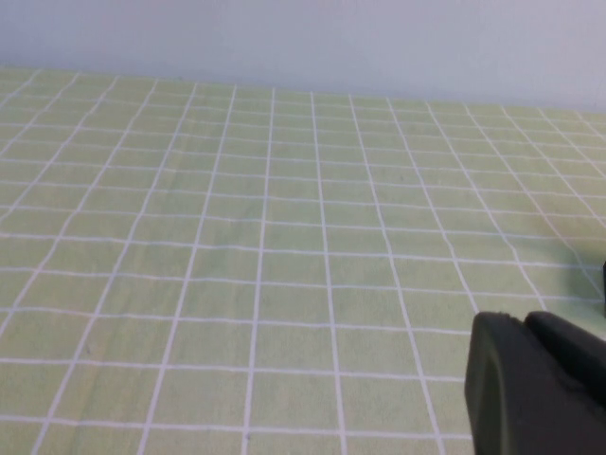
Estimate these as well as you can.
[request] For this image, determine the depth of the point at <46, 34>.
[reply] 72.2 centimeters
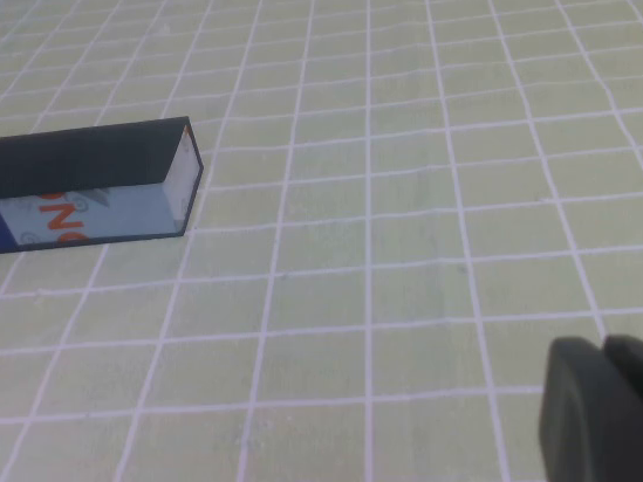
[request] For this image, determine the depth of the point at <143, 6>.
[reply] 72.5 centimeters
